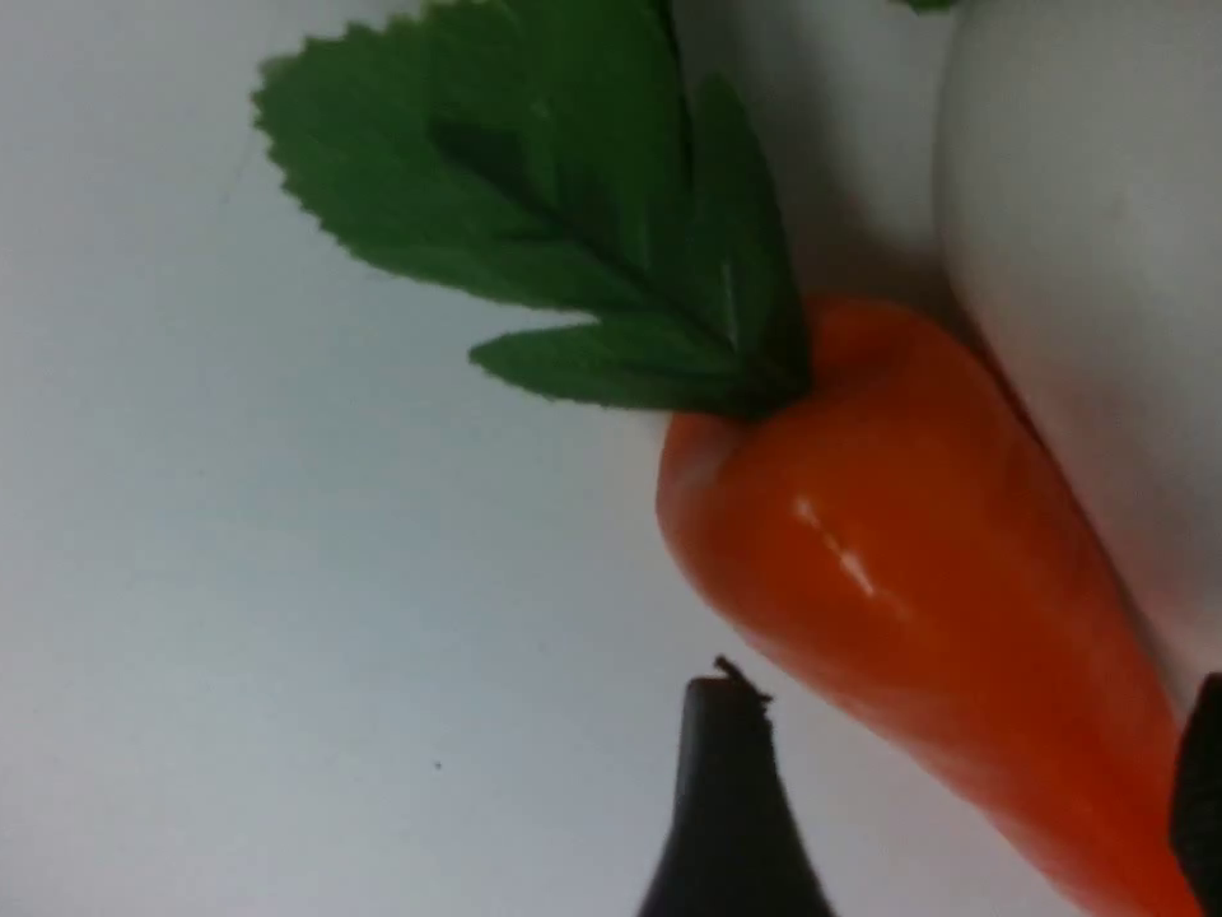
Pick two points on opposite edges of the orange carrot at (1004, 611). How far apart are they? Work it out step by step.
Real span ~ 3.5 cm
Opposite edges: (867, 726), (1095, 536)
Span in the image = sqrt((1095 - 867)**2 + (726 - 536)**2) = 297 px
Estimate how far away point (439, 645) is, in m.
0.17
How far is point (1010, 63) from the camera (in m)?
0.12
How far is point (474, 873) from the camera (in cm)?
18.1
